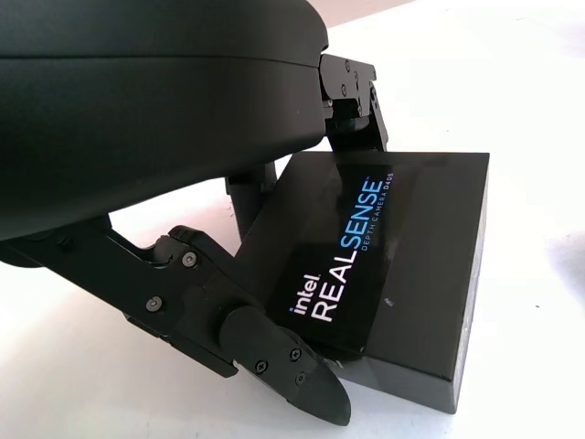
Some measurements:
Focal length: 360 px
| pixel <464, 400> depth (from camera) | 5.5 inches |
